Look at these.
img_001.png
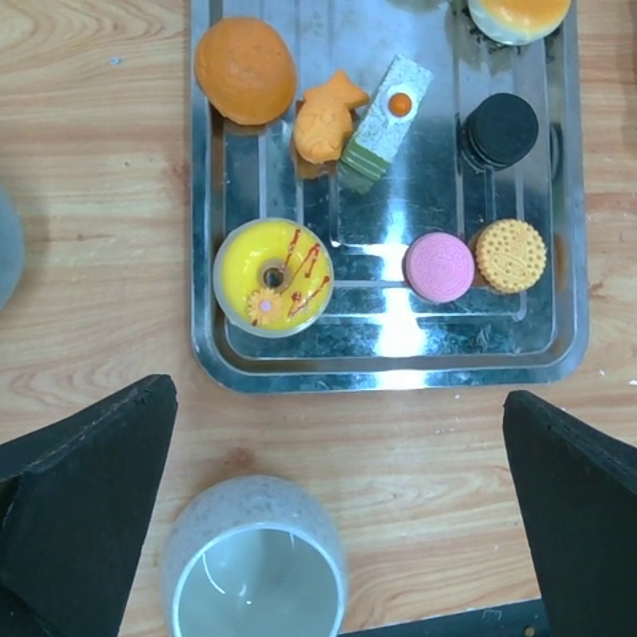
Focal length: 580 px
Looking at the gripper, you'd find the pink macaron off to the right in this shot.
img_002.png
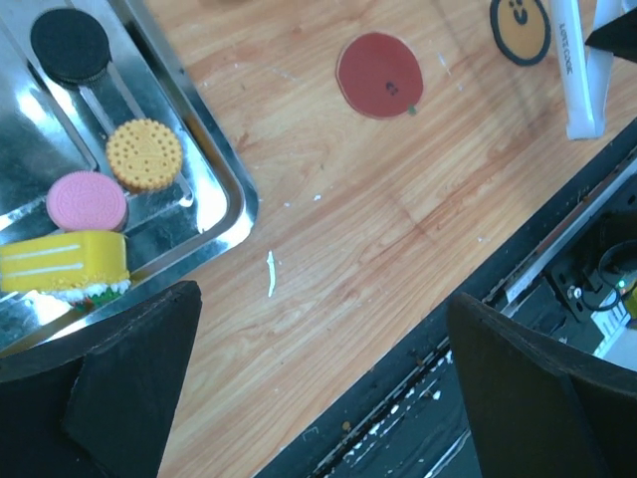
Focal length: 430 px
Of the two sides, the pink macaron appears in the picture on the left.
